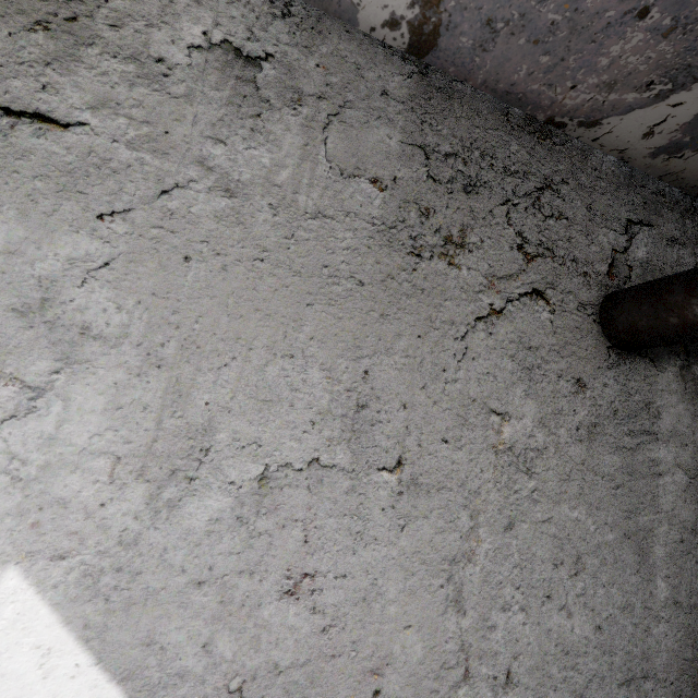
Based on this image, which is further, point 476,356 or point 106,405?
point 476,356

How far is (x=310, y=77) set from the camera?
107 inches

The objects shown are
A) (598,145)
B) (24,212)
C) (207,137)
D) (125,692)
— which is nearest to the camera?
(125,692)

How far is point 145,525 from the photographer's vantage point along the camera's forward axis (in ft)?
6.62

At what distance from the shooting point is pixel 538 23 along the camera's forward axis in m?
2.64

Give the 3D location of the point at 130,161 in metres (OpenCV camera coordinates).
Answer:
(-1.42, -1.21, 2.27)

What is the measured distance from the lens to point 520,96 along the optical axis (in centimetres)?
321

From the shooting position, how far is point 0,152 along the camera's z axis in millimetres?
2066

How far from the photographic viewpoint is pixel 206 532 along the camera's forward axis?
2100mm

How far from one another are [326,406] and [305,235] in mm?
1243

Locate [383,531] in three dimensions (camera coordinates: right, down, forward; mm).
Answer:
(237, 1258, 2404)

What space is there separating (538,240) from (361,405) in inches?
88.4

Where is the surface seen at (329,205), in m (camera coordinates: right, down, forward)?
(-0.14, -1.08, 2.63)

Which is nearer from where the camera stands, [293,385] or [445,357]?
[293,385]

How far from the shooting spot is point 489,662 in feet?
8.17

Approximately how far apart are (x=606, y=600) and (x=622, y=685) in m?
0.63

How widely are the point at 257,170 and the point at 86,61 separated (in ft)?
4.05

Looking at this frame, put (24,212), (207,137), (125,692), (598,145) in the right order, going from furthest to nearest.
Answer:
(598,145), (207,137), (24,212), (125,692)

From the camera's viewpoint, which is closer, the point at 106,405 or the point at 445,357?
the point at 106,405

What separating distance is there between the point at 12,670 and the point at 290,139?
354 centimetres

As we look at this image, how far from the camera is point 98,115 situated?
225 centimetres

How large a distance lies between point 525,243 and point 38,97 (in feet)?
12.1

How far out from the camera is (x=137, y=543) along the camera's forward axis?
78.5 inches
